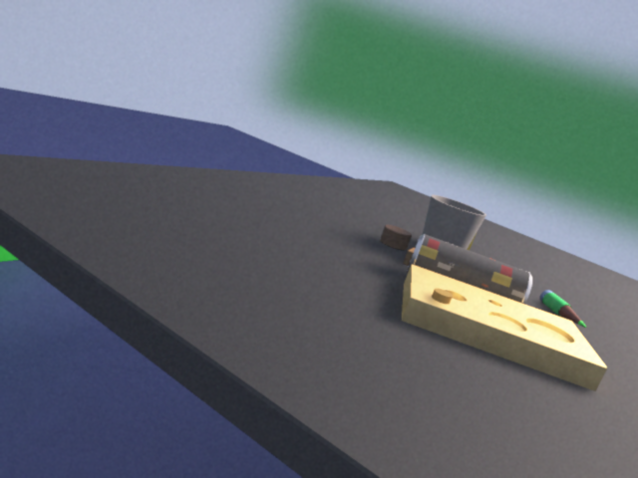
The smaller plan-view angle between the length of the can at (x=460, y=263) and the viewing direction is 81 degrees.
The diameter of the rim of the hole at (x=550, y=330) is 48mm.
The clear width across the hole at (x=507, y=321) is 38mm.
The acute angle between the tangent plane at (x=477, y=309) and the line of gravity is 90 degrees.
